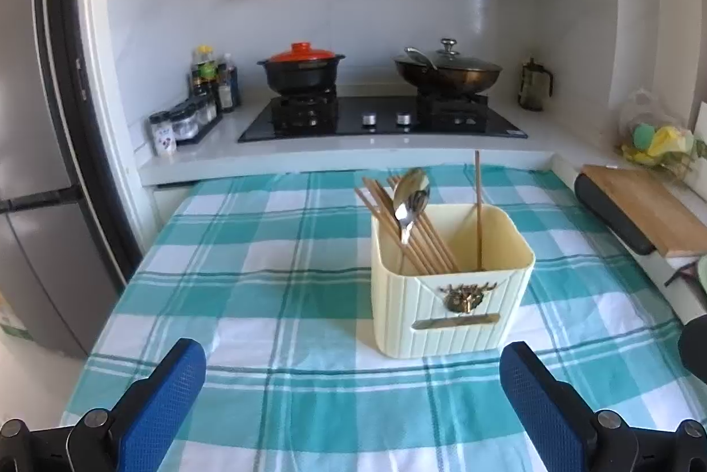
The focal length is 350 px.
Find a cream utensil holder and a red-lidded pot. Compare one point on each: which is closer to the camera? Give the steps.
Cream utensil holder: at (466, 311), depth ≈ 33.4 cm
Red-lidded pot: at (304, 69), depth ≈ 85.2 cm
Comparison: 33.4 < 85.2
Closer: cream utensil holder
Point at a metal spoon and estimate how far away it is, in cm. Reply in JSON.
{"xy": [411, 193], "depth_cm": 37.7}
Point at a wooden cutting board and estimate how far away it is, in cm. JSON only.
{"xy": [633, 198], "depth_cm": 51.5}
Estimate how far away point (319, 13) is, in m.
1.034
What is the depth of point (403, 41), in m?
1.096
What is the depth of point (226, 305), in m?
0.450
